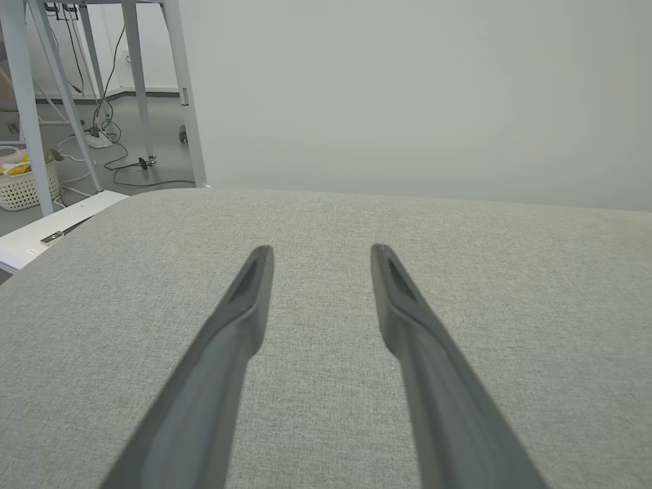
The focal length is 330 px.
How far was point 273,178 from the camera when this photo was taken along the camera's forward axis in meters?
0.742

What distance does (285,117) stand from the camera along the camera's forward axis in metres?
0.660

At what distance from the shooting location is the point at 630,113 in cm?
58.5

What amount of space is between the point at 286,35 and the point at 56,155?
4.028 ft

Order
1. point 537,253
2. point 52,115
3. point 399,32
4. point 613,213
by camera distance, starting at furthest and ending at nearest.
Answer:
point 52,115, point 399,32, point 613,213, point 537,253

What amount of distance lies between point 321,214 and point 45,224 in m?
0.747

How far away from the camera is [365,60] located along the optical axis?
586 millimetres

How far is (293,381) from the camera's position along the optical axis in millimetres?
227

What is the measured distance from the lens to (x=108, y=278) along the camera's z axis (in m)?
0.309

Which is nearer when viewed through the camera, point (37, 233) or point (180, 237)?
point (180, 237)

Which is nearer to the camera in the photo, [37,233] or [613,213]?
[613,213]

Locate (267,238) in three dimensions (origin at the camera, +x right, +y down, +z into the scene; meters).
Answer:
(-0.064, -0.008, 0.363)

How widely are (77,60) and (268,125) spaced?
2.194 metres

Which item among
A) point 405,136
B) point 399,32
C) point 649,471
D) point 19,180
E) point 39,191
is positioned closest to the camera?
point 649,471

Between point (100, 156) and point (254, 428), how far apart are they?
1920 millimetres

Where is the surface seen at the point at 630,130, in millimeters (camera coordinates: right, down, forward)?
(556, -208, 602)

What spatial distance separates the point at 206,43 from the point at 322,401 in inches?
25.71

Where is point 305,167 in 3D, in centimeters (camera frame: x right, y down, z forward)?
(-4.5, -17.0, 71.9)

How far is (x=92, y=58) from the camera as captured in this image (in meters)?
1.997

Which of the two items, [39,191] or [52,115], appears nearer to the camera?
[39,191]

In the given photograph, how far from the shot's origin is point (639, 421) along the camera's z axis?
0.211 m

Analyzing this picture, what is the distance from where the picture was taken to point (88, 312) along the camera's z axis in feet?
0.890

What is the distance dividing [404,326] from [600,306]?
30.2 cm
